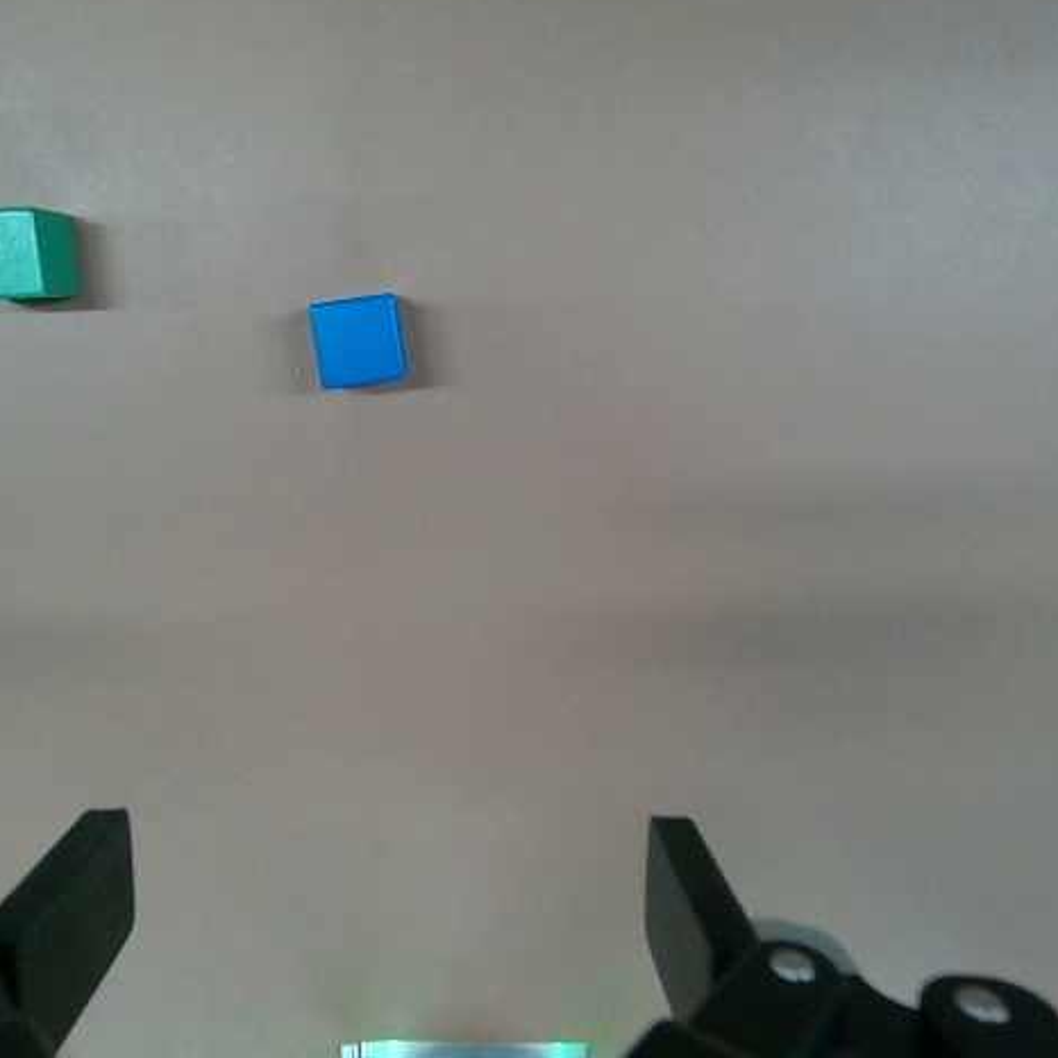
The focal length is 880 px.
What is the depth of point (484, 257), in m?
0.543
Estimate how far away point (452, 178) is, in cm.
53.3
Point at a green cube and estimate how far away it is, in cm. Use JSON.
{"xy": [12, 253], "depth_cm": 49.4}
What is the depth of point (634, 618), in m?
0.595
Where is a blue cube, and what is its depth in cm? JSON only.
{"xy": [355, 341], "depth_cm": 50.5}
